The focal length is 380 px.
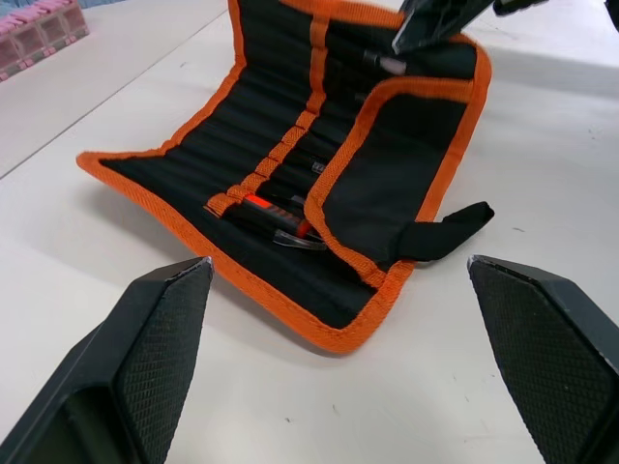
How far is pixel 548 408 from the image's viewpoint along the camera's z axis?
69mm

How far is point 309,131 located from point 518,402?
0.637ft

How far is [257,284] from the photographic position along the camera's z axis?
16.5cm

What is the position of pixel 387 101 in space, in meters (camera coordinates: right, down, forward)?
(0.047, -0.078, 0.226)

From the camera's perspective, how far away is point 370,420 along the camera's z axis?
0.135 m

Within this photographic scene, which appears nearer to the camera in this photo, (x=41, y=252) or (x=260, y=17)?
(x=41, y=252)

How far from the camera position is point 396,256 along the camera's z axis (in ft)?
0.593

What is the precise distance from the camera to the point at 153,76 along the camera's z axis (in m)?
0.293

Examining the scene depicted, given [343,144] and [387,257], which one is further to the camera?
[343,144]

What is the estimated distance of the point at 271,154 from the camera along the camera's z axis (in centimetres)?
22.6

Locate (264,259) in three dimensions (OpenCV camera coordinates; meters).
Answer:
(-0.020, 0.013, 0.173)

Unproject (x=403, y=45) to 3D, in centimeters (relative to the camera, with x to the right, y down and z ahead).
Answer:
(5.2, -10.0, 20.3)

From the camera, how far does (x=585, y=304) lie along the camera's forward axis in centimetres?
6.8

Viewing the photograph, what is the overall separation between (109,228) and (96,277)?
29 mm

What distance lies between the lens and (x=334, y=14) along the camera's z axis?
0.722 ft

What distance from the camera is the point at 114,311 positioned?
6.8 centimetres

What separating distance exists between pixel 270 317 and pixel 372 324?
0.044m

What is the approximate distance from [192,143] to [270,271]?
0.356ft

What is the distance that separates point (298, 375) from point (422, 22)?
7.43 inches

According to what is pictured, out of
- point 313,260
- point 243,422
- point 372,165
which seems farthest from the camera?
point 372,165

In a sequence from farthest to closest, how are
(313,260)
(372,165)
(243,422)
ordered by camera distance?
(372,165) → (313,260) → (243,422)

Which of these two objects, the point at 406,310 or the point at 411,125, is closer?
the point at 406,310

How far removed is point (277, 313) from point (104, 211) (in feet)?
0.363
